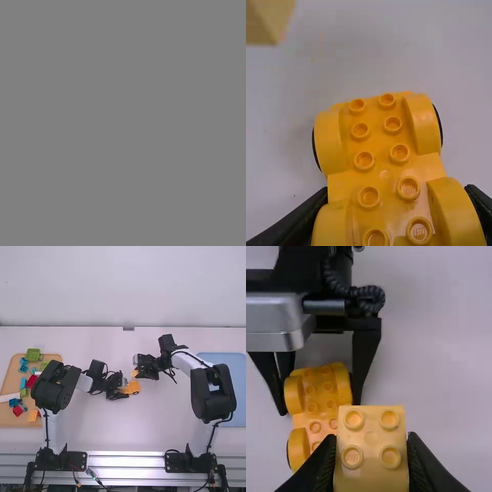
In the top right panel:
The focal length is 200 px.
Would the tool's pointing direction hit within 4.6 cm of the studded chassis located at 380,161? Yes
